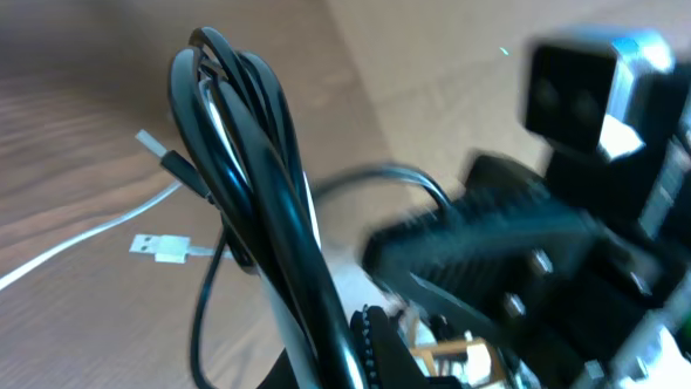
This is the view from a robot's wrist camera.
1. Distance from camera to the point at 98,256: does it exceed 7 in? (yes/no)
yes
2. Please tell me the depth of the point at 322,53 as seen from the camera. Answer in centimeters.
74.0 cm
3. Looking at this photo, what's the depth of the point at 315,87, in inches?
26.8 in
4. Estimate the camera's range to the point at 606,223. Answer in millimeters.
153 mm
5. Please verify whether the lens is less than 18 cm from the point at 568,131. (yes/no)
yes
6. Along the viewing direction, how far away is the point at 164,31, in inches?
16.4 in
